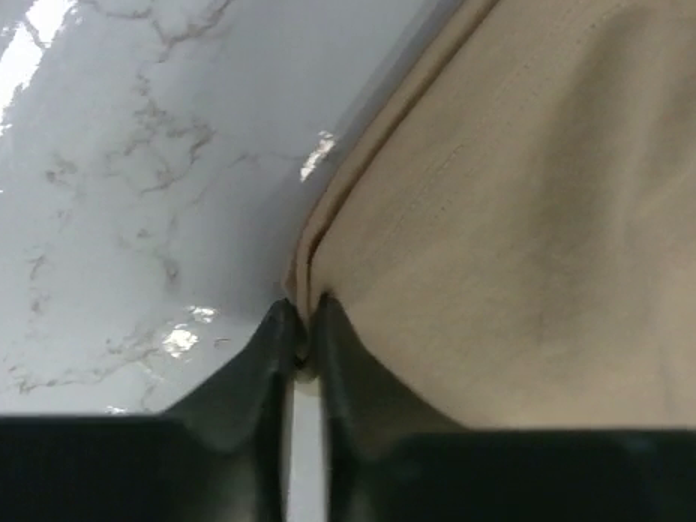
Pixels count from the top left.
- What's the depth to pixel (534, 414)?
a. 8.5 cm b. 3.9 cm c. 39.9 cm d. 18.4 cm
- d.
- Taking depth into account, what's the distance between pixel (654, 254) and pixel (557, 425)?
a. 6.1 cm b. 1.1 cm c. 2.0 cm d. 3.5 cm
- a.
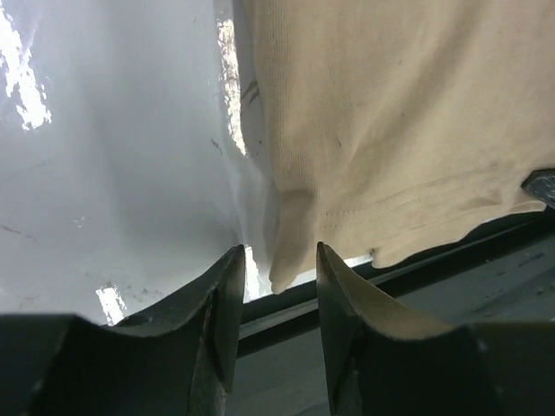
- What's the depth to pixel (237, 242)?
a. 4.7 cm b. 15.0 cm c. 8.4 cm
- b.
- Taking depth into account, what's the distance between pixel (237, 242) and pixel (511, 229)?
a. 7.7 cm b. 12.7 cm c. 20.9 cm d. 34.3 cm
- c.
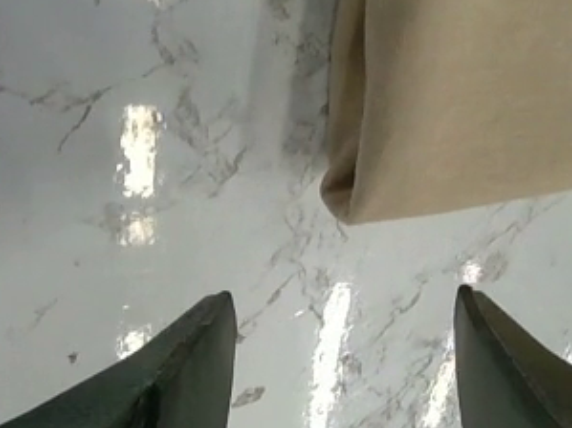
- What's the depth to pixel (339, 153)?
a. 19.0 cm b. 12.8 cm
- a.
- Taking depth into account, what's the distance between pixel (169, 417) and pixel (330, 423)?
a. 16.6 cm b. 9.8 cm
- a.
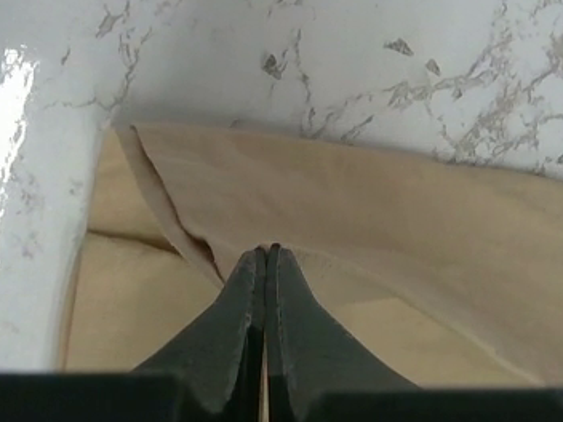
- What's the depth to pixel (168, 26)?
a. 26.0 cm b. 37.5 cm
- a.
- Taking depth into account, what's the distance between pixel (87, 283) and pixel (314, 363)?
a. 21.2 cm b. 34.9 cm
- a.
